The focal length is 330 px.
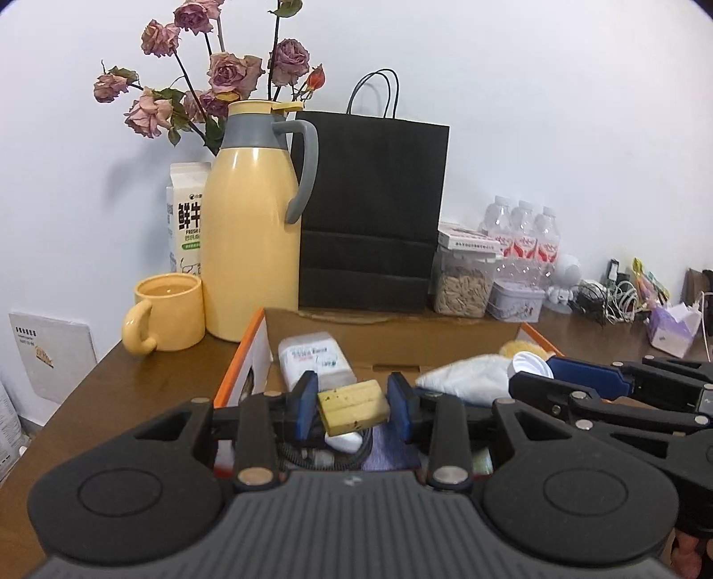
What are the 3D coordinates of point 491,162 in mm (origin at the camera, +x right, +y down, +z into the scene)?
(284, -279, 609)

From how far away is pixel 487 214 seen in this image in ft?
2.109

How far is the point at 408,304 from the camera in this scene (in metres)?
0.577

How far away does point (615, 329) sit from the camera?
58.7 cm

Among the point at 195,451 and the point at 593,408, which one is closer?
the point at 195,451

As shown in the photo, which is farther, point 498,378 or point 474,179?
point 474,179

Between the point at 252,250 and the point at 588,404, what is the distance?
370 mm

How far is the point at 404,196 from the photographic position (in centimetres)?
51.7

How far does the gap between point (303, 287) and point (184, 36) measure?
601 millimetres

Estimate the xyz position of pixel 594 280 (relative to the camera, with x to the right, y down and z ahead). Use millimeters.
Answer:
(640, -45, 717)

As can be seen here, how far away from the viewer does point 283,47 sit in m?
0.359

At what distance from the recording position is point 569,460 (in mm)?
55

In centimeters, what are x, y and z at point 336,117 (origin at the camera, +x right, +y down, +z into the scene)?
(-2.8, -29.1, 48.3)

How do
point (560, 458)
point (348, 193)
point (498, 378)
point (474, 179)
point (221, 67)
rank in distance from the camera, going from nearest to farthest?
point (560, 458) → point (498, 378) → point (221, 67) → point (348, 193) → point (474, 179)

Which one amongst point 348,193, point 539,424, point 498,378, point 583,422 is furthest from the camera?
point 348,193

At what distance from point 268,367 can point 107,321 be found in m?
0.614

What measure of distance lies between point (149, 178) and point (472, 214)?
2.251 feet

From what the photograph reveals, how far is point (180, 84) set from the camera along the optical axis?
506mm

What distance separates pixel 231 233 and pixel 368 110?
379mm

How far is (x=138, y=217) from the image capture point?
599mm

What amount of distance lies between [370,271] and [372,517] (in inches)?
20.28

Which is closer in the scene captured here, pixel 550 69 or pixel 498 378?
pixel 498 378

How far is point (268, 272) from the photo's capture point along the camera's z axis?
405mm
